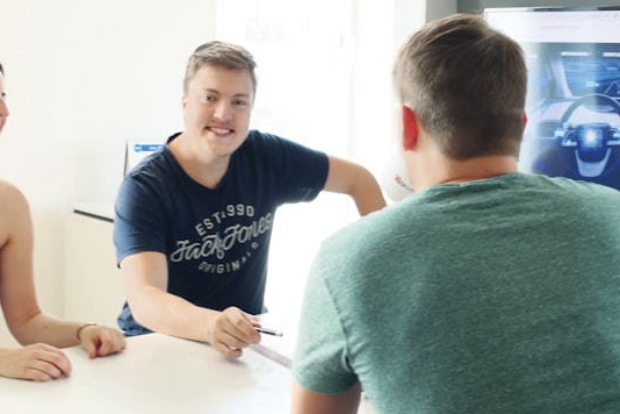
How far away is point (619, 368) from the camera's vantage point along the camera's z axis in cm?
116

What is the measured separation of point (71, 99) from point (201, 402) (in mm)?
2266

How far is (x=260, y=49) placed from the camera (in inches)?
178

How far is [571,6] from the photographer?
2.66m

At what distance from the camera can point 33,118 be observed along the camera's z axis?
363cm

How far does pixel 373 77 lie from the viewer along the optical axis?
15.5 ft

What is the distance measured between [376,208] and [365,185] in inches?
3.6

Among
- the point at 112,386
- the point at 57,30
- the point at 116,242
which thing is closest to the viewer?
the point at 112,386

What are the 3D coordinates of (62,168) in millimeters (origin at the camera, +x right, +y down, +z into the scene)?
(-860, -136, 3714)

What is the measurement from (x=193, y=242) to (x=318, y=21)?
8.61 feet

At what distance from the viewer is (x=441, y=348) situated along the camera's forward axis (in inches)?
45.1

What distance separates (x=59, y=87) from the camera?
3.69 metres

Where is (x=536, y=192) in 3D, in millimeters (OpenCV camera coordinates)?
(262, -17, 1219)

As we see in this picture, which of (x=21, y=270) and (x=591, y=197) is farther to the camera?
(x=21, y=270)

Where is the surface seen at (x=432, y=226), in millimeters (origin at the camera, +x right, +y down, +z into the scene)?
(136, 21, 1177)

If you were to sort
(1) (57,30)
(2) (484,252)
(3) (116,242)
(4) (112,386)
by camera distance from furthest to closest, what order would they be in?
(1) (57,30)
(3) (116,242)
(4) (112,386)
(2) (484,252)

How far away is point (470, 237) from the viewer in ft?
3.82

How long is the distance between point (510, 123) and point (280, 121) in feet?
11.1

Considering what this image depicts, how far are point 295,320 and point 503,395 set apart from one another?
3.61 feet

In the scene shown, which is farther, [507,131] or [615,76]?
[615,76]

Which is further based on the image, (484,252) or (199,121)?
(199,121)

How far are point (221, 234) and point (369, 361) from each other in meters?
1.15

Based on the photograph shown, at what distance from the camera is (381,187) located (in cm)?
262
